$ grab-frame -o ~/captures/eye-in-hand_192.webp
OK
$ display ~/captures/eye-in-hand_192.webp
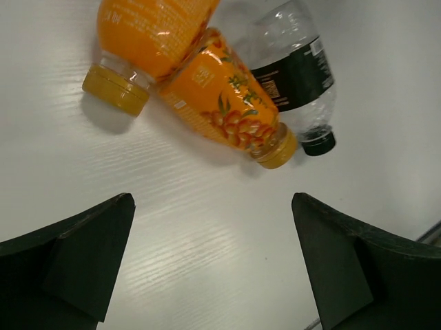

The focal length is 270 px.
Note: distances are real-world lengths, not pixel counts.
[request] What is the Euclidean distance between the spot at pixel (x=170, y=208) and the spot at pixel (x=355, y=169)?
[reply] 236 millimetres
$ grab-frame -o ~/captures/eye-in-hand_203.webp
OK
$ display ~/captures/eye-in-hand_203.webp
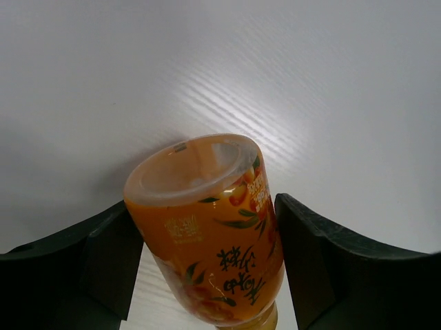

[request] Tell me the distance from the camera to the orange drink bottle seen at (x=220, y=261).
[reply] 102 millimetres
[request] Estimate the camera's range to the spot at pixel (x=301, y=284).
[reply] 105 millimetres
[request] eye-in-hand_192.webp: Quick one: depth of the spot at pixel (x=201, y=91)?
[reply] 174 millimetres
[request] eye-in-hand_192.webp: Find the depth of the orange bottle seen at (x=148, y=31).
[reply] 150 millimetres
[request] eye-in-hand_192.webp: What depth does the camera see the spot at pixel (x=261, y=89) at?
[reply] 210 millimetres
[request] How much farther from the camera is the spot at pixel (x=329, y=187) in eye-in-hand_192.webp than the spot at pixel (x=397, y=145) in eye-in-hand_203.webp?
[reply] 72 millimetres
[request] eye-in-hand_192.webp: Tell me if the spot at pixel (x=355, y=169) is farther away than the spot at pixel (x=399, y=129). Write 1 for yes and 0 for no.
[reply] 0
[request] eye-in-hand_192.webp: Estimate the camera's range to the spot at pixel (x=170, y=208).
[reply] 215 millimetres
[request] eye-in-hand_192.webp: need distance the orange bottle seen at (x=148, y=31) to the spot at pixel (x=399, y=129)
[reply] 374 millimetres
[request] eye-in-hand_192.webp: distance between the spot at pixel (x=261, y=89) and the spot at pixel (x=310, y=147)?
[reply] 83 millimetres
